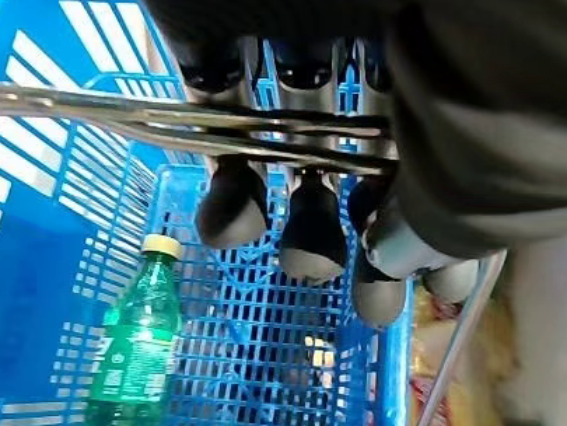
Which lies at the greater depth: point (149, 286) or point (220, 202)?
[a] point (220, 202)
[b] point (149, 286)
[b] point (149, 286)
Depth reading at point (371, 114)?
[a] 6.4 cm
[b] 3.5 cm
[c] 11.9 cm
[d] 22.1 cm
[c] 11.9 cm
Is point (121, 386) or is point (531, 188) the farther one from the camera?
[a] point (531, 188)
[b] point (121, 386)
[b] point (121, 386)
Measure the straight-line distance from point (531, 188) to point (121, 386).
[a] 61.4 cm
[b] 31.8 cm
[b] 31.8 cm
